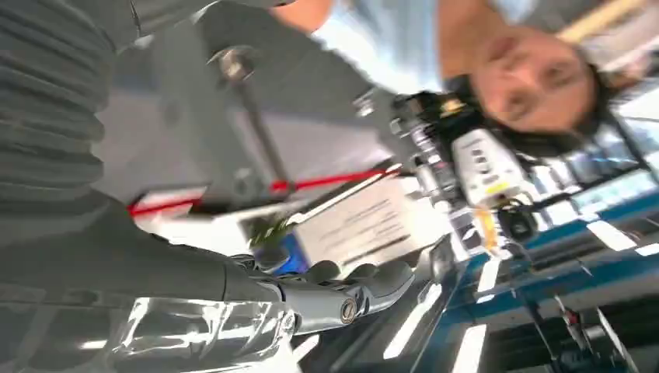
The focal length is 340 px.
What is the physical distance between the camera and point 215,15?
1.692 meters

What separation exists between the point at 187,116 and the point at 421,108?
1.211m

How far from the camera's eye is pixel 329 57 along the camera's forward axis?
8.143 feet

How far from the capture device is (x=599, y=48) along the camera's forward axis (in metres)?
2.142

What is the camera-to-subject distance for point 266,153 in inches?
79.05

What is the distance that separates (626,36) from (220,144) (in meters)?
2.503

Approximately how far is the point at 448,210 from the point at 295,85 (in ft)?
4.980

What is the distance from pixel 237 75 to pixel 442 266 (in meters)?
4.051

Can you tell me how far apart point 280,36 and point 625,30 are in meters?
2.118

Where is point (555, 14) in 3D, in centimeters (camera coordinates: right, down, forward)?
(135.6, -105.3, 200.3)

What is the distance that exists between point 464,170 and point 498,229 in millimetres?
362

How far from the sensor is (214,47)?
6.113 ft

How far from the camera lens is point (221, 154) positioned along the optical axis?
1310 mm

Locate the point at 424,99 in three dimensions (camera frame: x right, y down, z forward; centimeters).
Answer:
(52.6, -50.1, 186.7)

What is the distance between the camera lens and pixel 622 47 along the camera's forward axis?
2085 mm

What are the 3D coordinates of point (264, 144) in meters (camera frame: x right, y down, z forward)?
(-0.391, -0.268, 2.009)

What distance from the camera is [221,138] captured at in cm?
134.0

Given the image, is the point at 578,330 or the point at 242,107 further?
the point at 242,107

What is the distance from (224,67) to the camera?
6.573 feet
